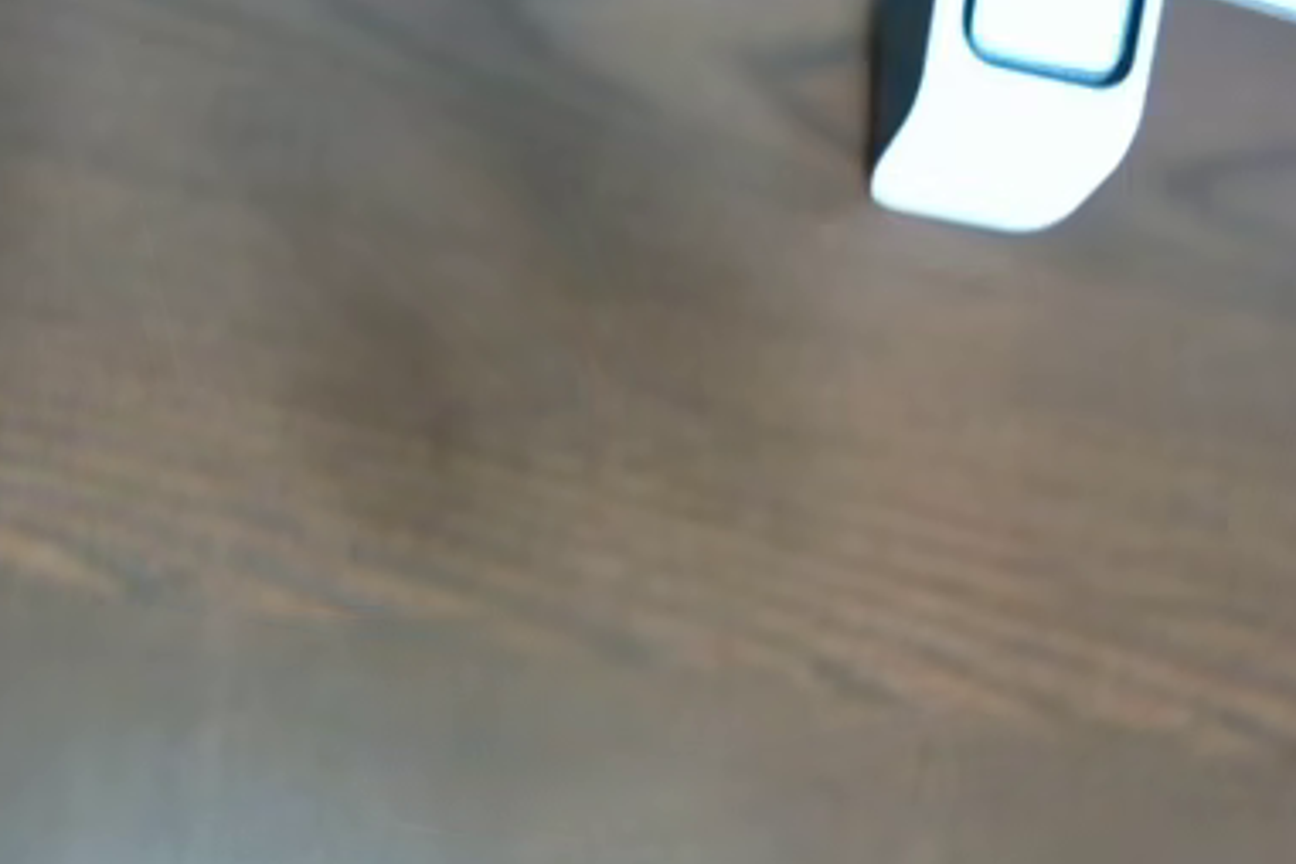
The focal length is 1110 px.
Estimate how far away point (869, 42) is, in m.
0.47
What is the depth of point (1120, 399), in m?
0.46
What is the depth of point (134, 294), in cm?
37.9
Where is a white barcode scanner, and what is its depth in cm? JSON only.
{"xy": [1018, 32], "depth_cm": 39.7}
